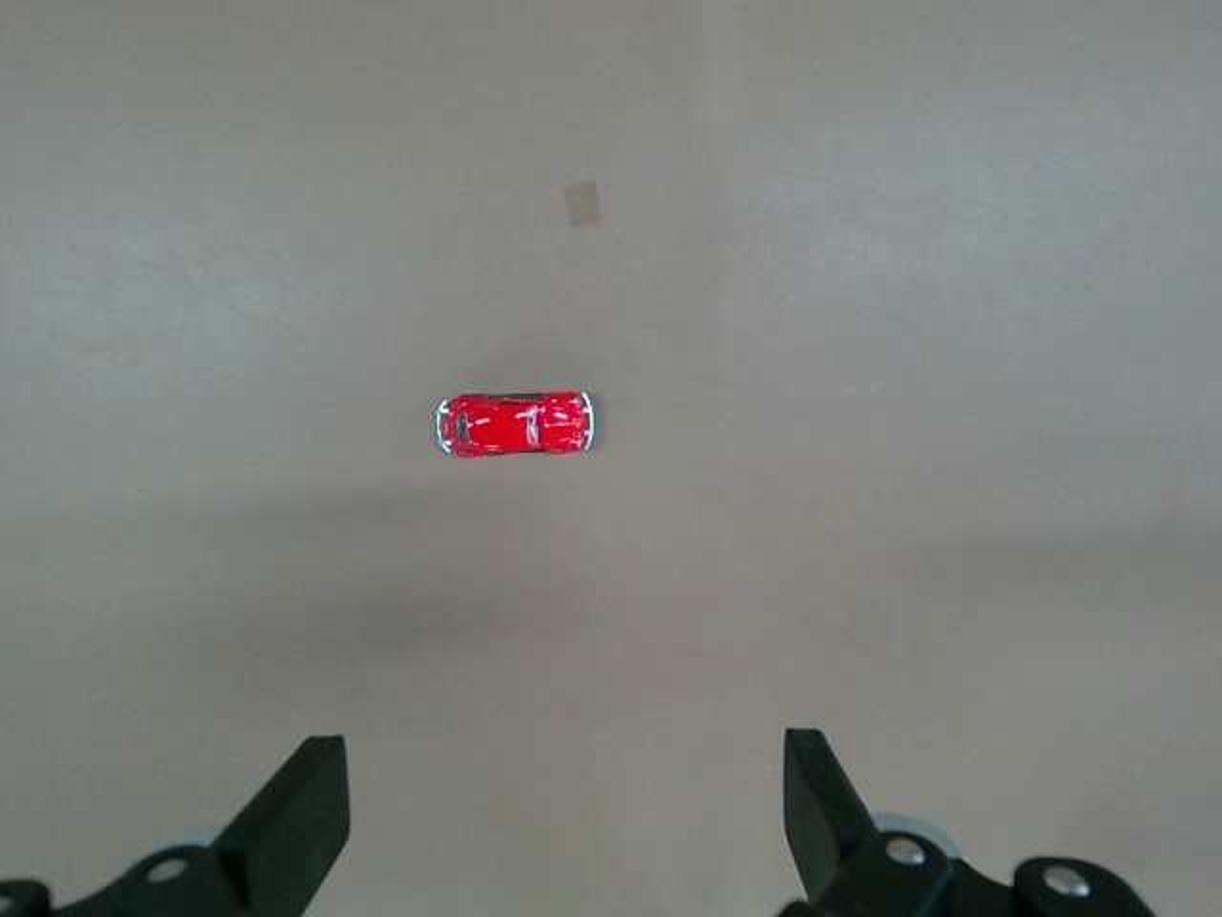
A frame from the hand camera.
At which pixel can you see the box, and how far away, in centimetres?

This photo doesn't show any box.

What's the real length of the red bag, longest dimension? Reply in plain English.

I can't see the red bag here.

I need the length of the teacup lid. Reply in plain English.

I can't see the teacup lid here.

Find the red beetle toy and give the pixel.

518,426

